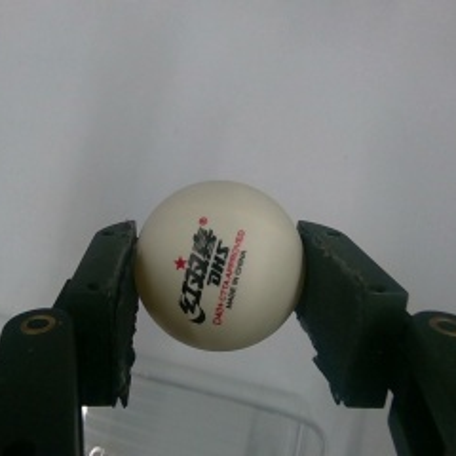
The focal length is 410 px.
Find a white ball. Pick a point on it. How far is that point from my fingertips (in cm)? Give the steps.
Where the fingertips would meet: at (215, 255), depth: about 11.4 cm
White ball: at (217, 247), depth: about 7.2 cm
Forward = object depth - fingertip depth = 7.2 - 11.4 = -4.2 cm
Right of the fingertips: about -0.3 cm
Down from the fingertips: about -0.4 cm
Total distance = sqrt(forward^2 + right^2 + down^2) = sqrt((-4.2)^2 + (-0.3)^2 + (-0.4)^2) = 4.2 cm
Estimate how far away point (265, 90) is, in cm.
31.7
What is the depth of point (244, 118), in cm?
31.7
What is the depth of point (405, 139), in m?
0.289
